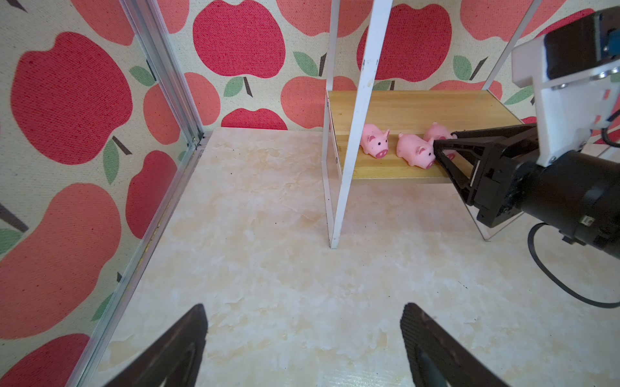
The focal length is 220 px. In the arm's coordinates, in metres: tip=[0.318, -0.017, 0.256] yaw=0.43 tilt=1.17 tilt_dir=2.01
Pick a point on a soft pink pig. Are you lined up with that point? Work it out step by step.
Soft pink pig: at (373, 143)
Where the gripper would land if lowered vertically: (304, 362)
Offset right in the image ≈ 0.086 m
Offset up in the image ≈ 0.190 m
Image right, in the arm's axes = (cos(yaw), sin(yaw)) = (cos(0.43), sin(0.43)) = (0.909, 0.417)
Image up, in the arm's axes = (-sin(yaw), cos(yaw)) = (-0.417, 0.909)
Move = offset right * image right + offset up * image up = 0.086 * (0.909, 0.417) + 0.190 * (-0.417, 0.909) = (-0.001, 0.209) m
Goal = tip + move = (0.318, -0.017) + (-0.001, 0.209) = (0.317, 0.192) m
Distance to move = sqrt((-0.001)^2 + 0.209^2) = 0.209 m
Lined up (within 0.02 m)? 0.209 >= 0.02, so no
